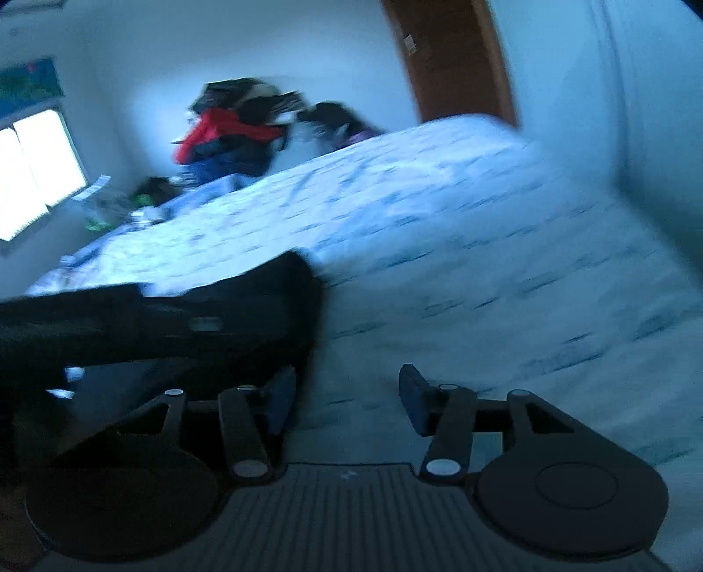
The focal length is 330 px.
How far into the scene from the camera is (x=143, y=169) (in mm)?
2601

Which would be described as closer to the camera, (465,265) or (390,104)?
(465,265)

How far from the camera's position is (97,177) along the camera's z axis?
2.25m

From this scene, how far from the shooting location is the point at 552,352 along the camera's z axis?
0.438 feet

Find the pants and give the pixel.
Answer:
(284, 277)

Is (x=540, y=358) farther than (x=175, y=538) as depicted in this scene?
Yes

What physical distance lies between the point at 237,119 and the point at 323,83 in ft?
2.47

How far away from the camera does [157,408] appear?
0.07 meters

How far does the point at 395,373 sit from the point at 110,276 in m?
0.68

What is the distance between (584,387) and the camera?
11.3 cm

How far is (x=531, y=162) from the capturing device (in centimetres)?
26.4

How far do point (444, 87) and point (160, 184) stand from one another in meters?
2.58

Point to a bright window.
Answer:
(35, 175)

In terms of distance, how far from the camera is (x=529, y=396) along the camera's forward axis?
0.267ft

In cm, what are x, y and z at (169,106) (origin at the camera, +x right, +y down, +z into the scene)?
(-160.2, -167.5, 222.6)

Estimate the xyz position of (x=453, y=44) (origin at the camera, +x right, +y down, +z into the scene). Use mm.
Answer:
(732, -1777, 1727)

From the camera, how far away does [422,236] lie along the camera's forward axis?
25.9cm

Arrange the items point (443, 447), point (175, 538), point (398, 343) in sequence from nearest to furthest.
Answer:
1. point (175, 538)
2. point (443, 447)
3. point (398, 343)

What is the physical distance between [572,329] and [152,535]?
0.580 ft
